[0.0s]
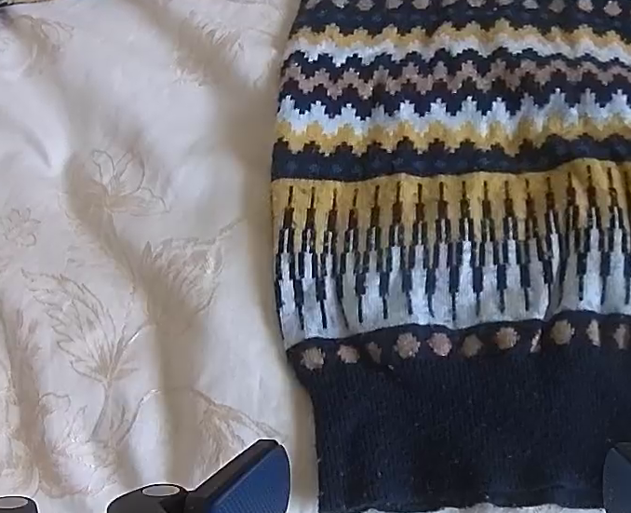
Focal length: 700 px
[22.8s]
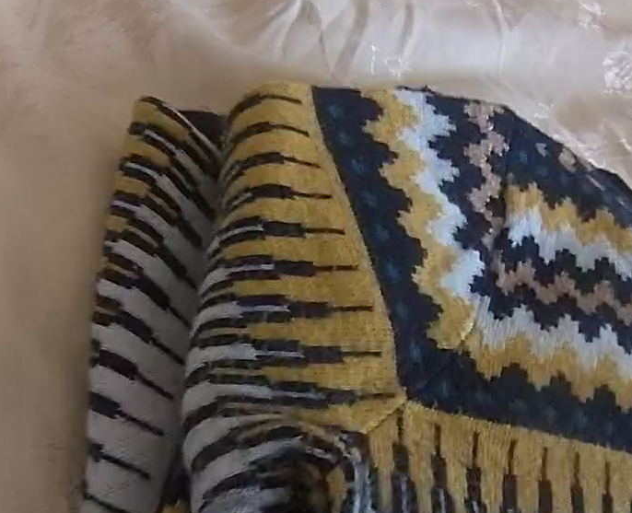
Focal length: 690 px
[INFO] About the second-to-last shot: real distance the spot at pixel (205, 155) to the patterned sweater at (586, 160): 21.4 cm
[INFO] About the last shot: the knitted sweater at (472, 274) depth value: 21.3 cm
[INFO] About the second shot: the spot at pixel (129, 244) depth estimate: 19.3 cm
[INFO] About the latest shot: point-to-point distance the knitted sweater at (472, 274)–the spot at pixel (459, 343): 2.6 cm
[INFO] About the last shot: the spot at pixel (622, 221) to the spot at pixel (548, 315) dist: 7.2 cm
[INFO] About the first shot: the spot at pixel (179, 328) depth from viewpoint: 35.5 cm
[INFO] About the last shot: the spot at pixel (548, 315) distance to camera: 21.9 cm
